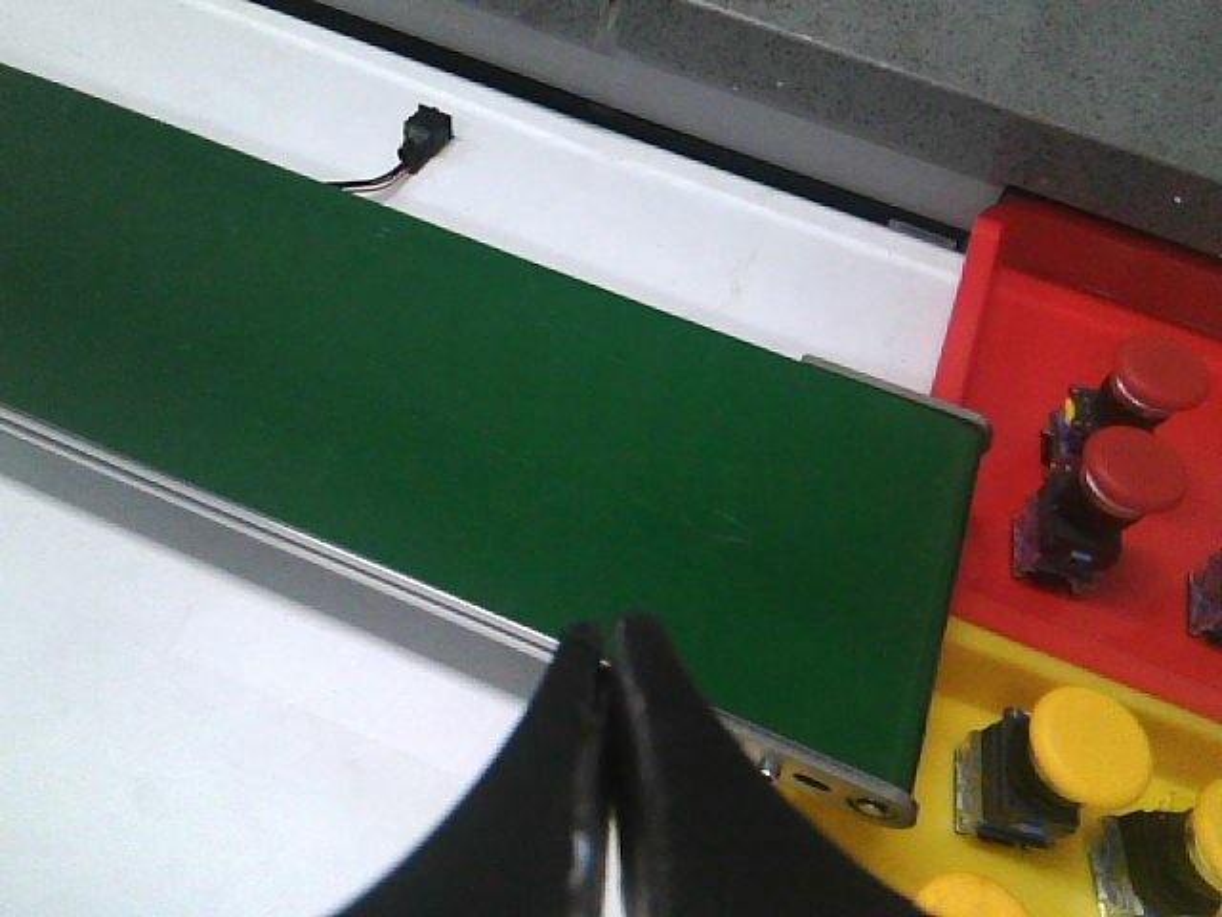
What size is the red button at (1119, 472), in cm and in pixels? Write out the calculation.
True span ~ 3.7 cm
Opposite edges: (1085, 481), (1178, 459)
Span in the image = sqrt((1178 - 1085)**2 + (481 - 459)**2) = 96 px
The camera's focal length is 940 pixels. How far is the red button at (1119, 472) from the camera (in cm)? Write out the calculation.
Depth = focal length * true span / span in the image = 940 * 3.7 / 96 = 36.2 cm
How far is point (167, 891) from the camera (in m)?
0.32
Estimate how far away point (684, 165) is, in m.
0.53
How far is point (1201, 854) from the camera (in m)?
0.29
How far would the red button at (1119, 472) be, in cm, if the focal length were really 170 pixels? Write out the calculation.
Depth = focal length * true span / span in the image = 170 * 3.7 / 96 = 6.6 cm
